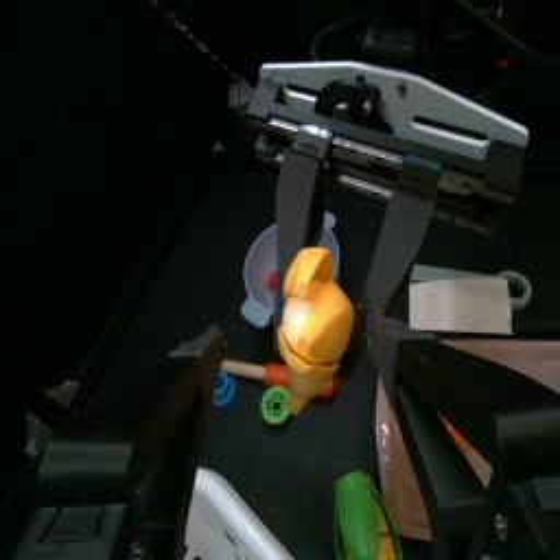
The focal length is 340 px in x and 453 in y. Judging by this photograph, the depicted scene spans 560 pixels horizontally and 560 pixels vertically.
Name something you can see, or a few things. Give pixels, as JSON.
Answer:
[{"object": "banana", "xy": [313, 329]}]

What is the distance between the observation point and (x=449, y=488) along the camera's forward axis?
103 mm

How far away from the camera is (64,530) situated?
0.223ft

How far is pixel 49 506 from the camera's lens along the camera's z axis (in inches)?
2.68
